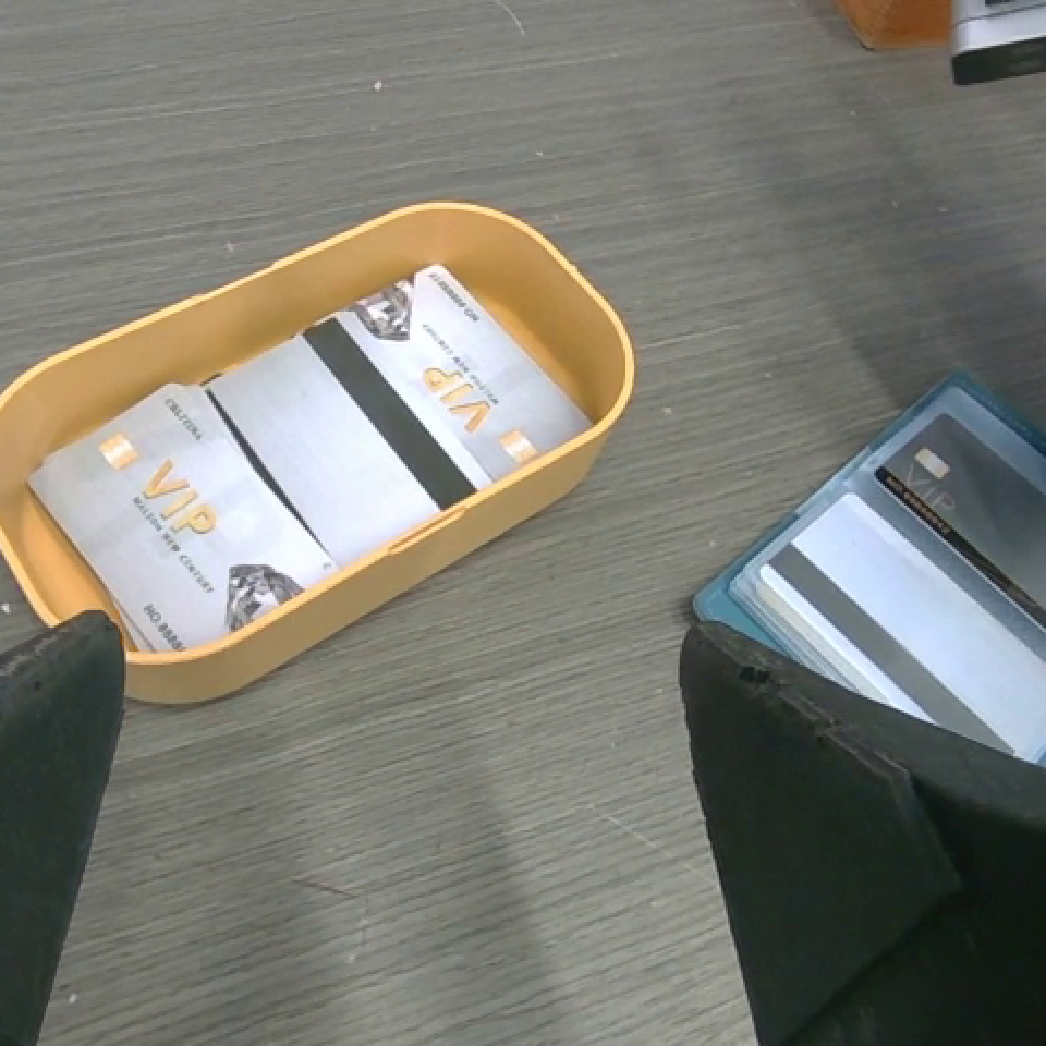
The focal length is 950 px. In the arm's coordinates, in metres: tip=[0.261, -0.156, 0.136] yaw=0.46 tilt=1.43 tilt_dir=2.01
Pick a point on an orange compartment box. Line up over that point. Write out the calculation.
Orange compartment box: at (227, 325)
Spot straight below the gripper: (356, 835)
Offset right in the picture ~ -0.046 m
Offset up in the picture ~ 0.141 m
Picture right, in the arm's axes = (cos(yaw), sin(yaw)) = (cos(0.46), sin(0.46)) = (0.896, 0.444)
Picture up, in the arm's axes = (-sin(yaw), cos(yaw)) = (-0.444, 0.896)
Move = offset right * picture right + offset up * picture up = -0.046 * (0.896, 0.444) + 0.141 * (-0.444, 0.896) = (-0.104, 0.106) m
Goal = tip + move = (0.261, -0.156) + (-0.104, 0.106) = (0.157, -0.050) m
Distance to move = sqrt((-0.104)**2 + 0.106**2) = 0.148 m
Lined up to begin with (within 0.02 m)? 0.148 >= 0.02, so no
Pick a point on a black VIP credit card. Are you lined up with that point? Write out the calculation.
Black VIP credit card: at (964, 491)
Spot straight below the gripper: (356, 835)
Offset right in the picture ~ 0.198 m
Offset up in the picture ~ 0.112 m
Picture right, in the arm's axes = (cos(yaw), sin(yaw)) = (cos(0.46), sin(0.46)) = (0.896, 0.444)
Picture up, in the arm's axes = (-sin(yaw), cos(yaw)) = (-0.444, 0.896)
Move = offset right * picture right + offset up * picture up = 0.198 * (0.896, 0.444) + 0.112 * (-0.444, 0.896) = (0.128, 0.188) m
Goal = tip + move = (0.261, -0.156) + (0.128, 0.188) = (0.389, 0.032) m
Distance to move = sqrt(0.128**2 + 0.188**2) = 0.227 m
Lined up (within 0.02 m)? 0.227 >= 0.02, so no
